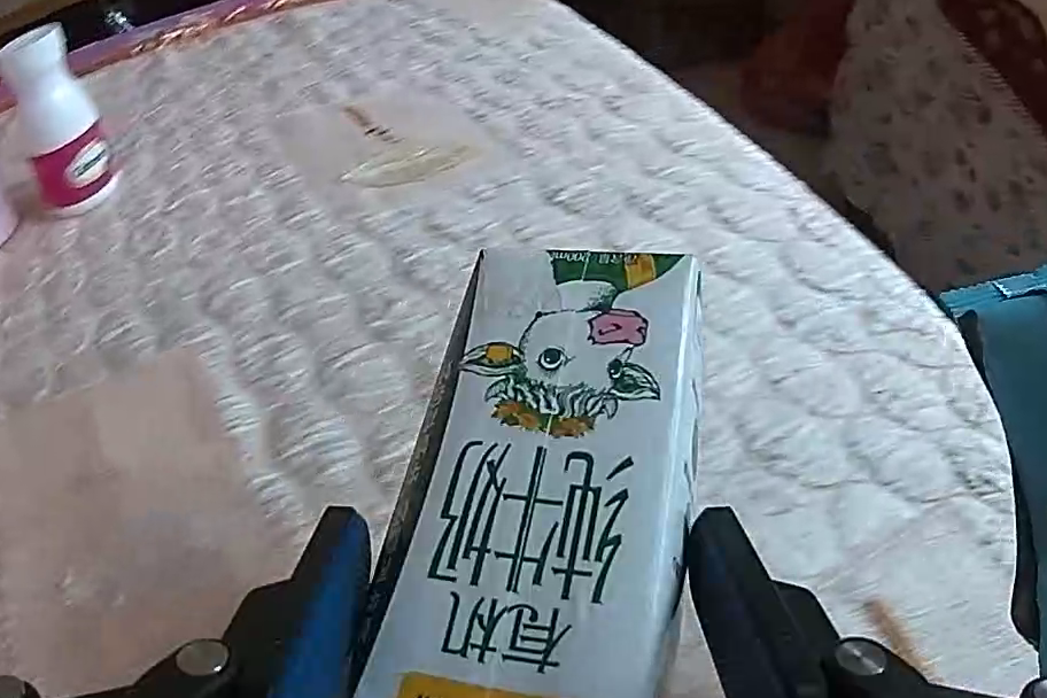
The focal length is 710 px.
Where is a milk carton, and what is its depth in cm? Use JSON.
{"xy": [536, 589], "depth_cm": 9.8}
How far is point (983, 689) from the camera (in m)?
0.162
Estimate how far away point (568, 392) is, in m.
0.121
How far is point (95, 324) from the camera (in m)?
0.285
